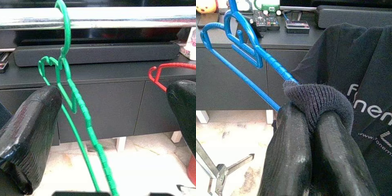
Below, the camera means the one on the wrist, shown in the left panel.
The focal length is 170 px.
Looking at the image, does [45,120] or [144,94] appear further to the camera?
[144,94]

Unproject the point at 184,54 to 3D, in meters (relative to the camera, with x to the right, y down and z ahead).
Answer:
(0.473, -0.240, 0.926)

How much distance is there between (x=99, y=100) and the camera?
670mm

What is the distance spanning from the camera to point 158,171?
0.958m

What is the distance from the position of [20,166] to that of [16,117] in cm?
1.9

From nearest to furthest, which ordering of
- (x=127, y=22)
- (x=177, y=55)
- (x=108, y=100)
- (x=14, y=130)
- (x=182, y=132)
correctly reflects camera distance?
(x=14, y=130), (x=182, y=132), (x=127, y=22), (x=108, y=100), (x=177, y=55)

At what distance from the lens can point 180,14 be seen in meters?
0.170

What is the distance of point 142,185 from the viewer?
0.882 meters

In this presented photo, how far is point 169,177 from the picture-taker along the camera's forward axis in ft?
3.042

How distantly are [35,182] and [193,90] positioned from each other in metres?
0.083

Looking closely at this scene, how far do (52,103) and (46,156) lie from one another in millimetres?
25

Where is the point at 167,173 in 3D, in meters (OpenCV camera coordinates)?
(0.387, 0.424, 0.949)

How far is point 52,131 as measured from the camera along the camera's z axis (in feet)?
0.269

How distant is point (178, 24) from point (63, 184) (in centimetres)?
89.7

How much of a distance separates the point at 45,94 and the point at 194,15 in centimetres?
17.5

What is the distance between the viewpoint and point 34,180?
2.57 inches

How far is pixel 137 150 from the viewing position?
1.078 metres

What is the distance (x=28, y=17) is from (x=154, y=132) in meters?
0.811

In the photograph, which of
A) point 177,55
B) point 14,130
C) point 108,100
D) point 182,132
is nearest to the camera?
point 14,130

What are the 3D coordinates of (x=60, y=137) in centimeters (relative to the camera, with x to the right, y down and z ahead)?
(-16.3, 17.5, 71.7)

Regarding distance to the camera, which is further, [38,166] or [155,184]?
[155,184]

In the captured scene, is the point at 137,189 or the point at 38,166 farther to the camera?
the point at 137,189

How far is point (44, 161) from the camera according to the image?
0.239ft
